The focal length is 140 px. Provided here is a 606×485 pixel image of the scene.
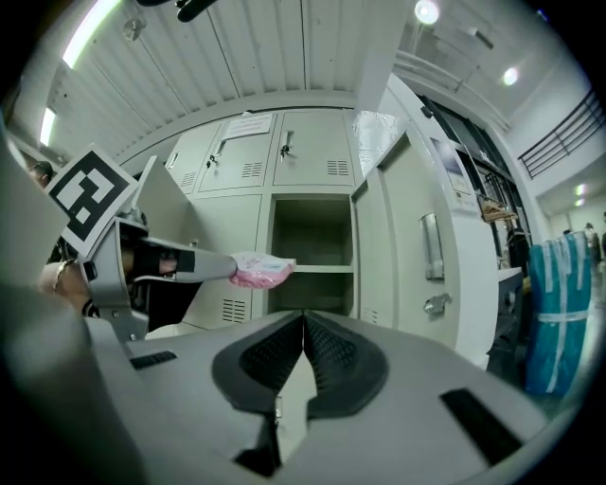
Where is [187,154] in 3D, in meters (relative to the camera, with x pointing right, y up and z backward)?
(-0.542, 0.395, -0.501)

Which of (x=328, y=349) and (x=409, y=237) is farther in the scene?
(x=409, y=237)

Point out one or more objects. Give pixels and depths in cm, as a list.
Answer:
- packet [260,270]: 16.5 cm

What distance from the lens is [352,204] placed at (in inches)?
15.72

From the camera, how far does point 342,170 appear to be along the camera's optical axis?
431 mm

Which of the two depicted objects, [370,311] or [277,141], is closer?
[370,311]

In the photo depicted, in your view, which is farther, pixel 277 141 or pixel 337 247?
pixel 337 247

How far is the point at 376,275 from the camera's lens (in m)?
0.285

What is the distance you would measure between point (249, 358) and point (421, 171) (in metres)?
0.282

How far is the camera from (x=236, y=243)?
38.7 centimetres

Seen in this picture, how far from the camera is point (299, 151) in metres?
0.456

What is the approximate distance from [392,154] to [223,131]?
0.696 metres

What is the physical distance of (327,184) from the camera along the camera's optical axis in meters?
0.420

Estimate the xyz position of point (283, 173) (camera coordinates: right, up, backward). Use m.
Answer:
(-0.063, 0.212, -0.436)

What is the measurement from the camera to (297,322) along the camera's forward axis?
0.096m

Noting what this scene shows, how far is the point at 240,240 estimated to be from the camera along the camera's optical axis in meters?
0.389

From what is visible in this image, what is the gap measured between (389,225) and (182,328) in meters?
0.627

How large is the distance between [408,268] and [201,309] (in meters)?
0.515
